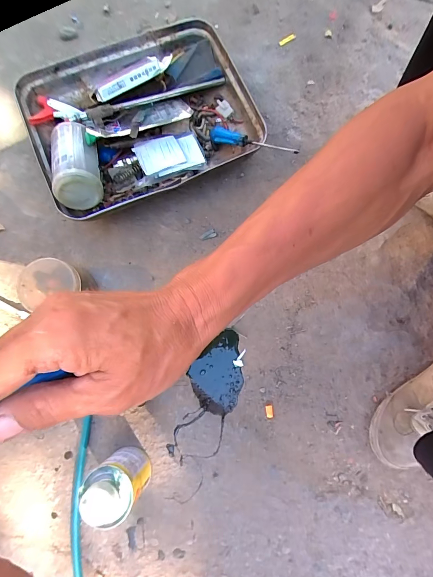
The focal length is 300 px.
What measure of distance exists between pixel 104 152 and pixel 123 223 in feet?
0.39

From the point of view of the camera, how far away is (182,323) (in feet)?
0.62

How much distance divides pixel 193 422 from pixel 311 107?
0.59m

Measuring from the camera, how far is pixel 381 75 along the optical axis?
56.1 cm

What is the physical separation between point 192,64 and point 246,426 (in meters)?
0.61

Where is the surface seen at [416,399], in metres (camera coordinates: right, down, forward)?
(0.281, 0.156, 0.424)

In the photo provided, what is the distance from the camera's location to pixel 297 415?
0.47 meters

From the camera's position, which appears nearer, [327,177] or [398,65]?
[327,177]

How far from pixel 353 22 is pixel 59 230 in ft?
2.26

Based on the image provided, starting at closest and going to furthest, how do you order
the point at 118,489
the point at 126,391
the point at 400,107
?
the point at 126,391
the point at 400,107
the point at 118,489

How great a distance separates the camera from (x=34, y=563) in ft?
1.38

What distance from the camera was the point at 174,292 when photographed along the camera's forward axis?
0.20 meters

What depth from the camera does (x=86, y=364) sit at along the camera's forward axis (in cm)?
16.0

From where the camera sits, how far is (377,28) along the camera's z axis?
0.59m

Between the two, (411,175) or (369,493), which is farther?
(369,493)

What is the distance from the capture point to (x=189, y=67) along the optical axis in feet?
1.72

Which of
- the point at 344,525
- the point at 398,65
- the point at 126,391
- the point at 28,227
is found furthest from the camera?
the point at 398,65

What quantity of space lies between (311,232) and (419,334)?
14.99 inches

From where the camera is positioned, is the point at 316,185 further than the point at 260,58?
No

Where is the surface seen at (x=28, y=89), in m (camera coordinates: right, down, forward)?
(-0.303, -0.321, 0.488)

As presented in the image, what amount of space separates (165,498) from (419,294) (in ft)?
1.65

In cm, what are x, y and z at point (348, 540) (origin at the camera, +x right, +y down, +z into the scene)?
(18.3, 35.1, 42.0)

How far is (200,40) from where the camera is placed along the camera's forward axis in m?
0.52
